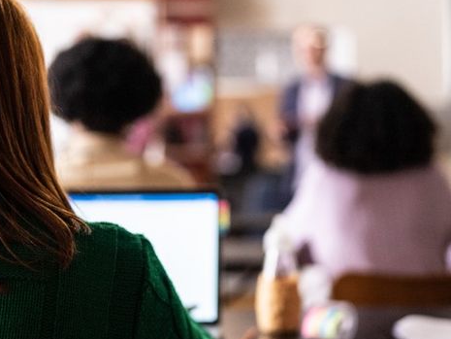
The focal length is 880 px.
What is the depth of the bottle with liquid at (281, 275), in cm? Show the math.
Edges: (277, 216), (277, 334)
Real span ≈ 24.1 cm
Apparent span = 334 - 216 = 118 px
Distance = focal length · real span / apparent span = 880 · 24.1 / 118 = 179.7 cm
